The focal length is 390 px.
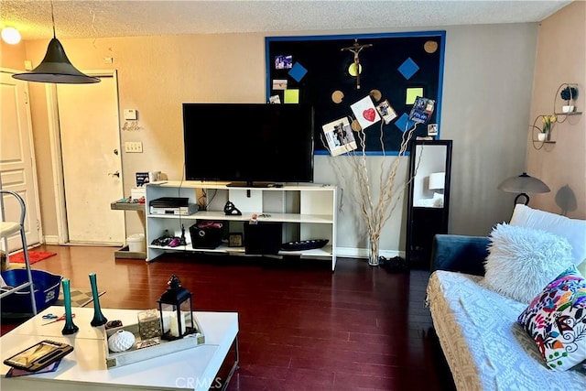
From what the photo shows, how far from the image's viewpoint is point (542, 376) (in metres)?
1.49

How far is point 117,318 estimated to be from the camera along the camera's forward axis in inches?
80.8

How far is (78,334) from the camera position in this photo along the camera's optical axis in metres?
1.89

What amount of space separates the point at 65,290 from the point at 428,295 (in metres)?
2.16

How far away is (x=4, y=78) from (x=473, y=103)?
4.84 m

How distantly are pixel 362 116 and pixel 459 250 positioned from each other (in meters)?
1.79

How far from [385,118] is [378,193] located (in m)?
0.76

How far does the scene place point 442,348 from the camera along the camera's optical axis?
2078 millimetres

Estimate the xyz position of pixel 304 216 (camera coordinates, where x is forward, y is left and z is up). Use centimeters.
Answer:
(395, -12, -21)

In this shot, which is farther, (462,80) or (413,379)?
(462,80)

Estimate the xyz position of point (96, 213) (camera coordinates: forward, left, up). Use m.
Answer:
(4.60, 2.33, -0.22)

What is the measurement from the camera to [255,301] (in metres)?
3.06

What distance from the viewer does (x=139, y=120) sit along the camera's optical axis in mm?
4289

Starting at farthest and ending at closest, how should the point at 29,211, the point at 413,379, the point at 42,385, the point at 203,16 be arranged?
the point at 29,211 > the point at 203,16 > the point at 413,379 > the point at 42,385

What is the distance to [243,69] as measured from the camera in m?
4.03

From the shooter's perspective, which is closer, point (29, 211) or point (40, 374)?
point (40, 374)

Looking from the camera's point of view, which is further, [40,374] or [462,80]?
[462,80]

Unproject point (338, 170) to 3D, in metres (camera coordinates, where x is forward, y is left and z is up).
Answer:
(4.03, -0.47, 0.26)

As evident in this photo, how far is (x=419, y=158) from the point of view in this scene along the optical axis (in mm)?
3836

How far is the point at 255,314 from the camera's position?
9.32ft

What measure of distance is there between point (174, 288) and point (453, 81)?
325cm

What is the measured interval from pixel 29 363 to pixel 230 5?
9.14 ft

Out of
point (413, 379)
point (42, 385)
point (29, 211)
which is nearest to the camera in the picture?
point (42, 385)
